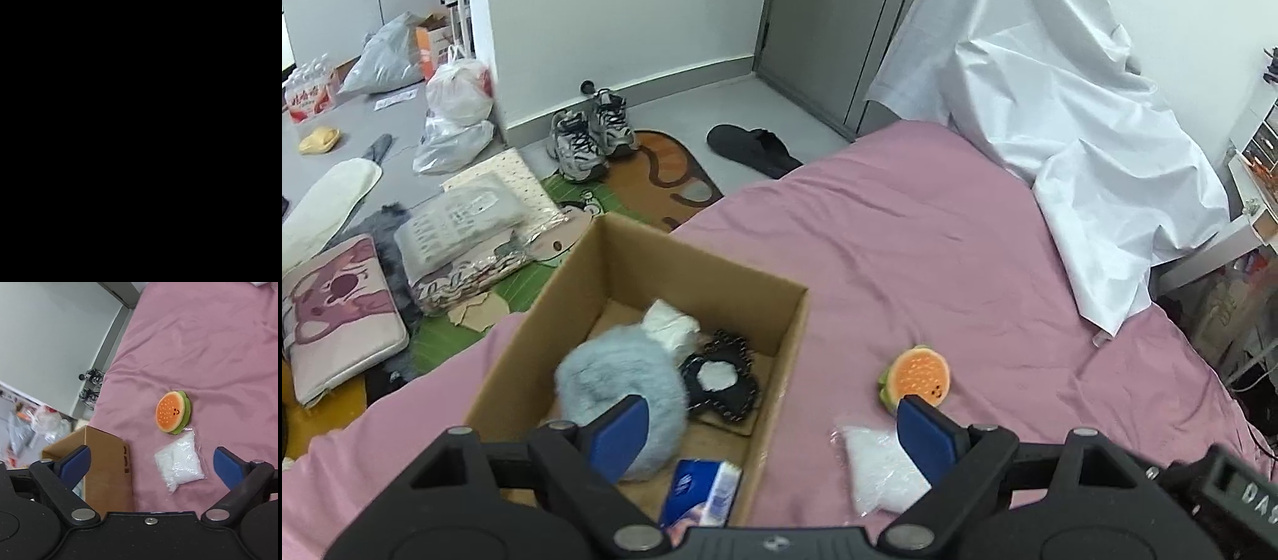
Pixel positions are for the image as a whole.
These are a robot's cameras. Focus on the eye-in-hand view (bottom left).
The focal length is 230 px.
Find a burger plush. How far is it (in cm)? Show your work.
Pixel: (174, 415)
Opposite edges: (169, 433), (177, 390)
Size in pixels = sqrt((177 - 169)^2 + (433 - 390)^2) = 44 px
Physical size: about 6.4 cm
Depth = focal length * physical size / size in pixels = 230 * 6.4 / 44 = 33.5 cm
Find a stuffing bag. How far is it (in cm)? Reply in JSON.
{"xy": [180, 462], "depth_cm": 28.6}
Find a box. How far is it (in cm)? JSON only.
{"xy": [105, 467], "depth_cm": 32.4}
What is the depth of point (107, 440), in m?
0.355
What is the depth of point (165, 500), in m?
0.296
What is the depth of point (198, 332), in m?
0.393
